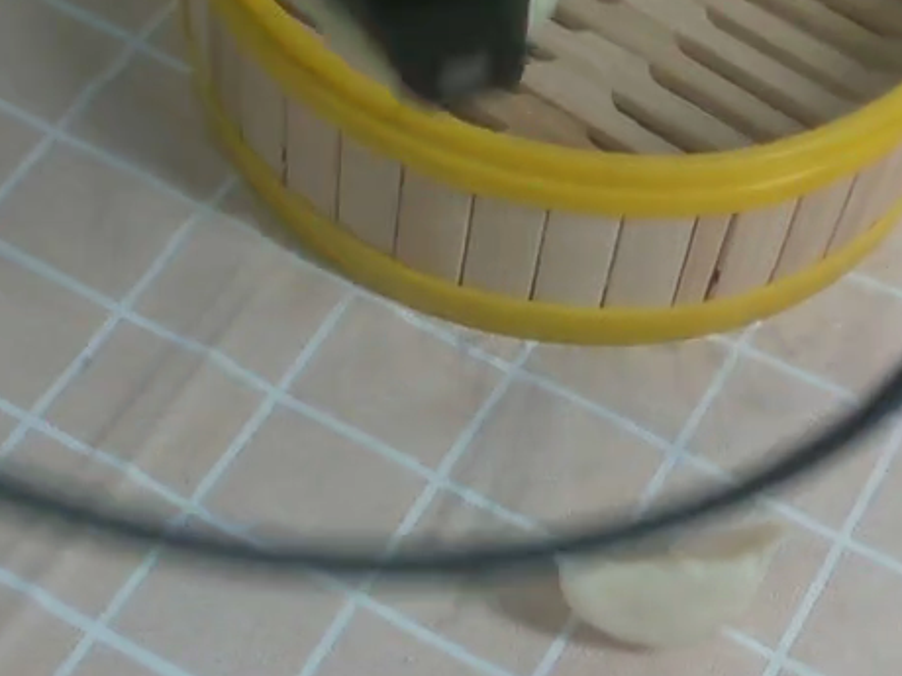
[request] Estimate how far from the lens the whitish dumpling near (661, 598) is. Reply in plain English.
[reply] The whitish dumpling near (661, 598) lies at roughly 42.9 centimeters from the camera.
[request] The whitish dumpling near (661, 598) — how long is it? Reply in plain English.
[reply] Along its longest axis, the whitish dumpling near (661, 598) measures 5.0 centimeters.
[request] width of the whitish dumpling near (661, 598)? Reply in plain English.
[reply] The estimated width of the whitish dumpling near (661, 598) is 2.5 centimeters.
